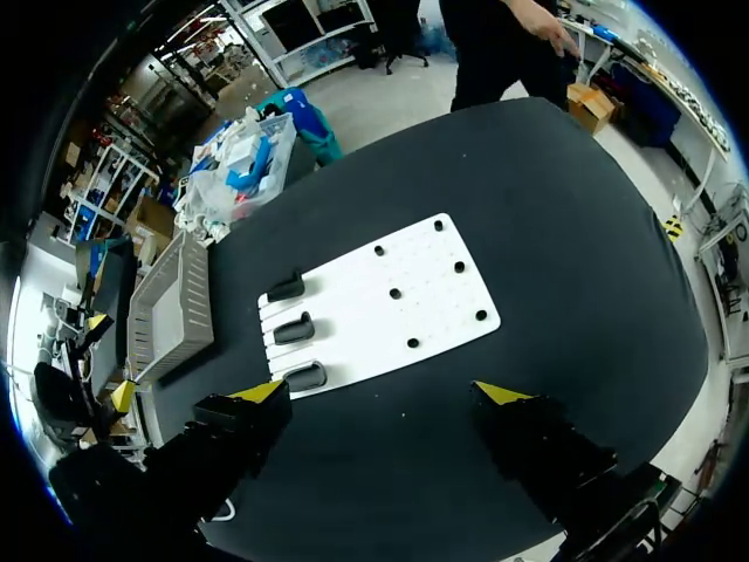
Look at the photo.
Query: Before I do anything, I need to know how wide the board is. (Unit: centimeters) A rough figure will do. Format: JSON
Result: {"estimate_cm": 16}
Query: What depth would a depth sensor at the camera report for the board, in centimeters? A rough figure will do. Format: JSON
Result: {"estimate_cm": 29}
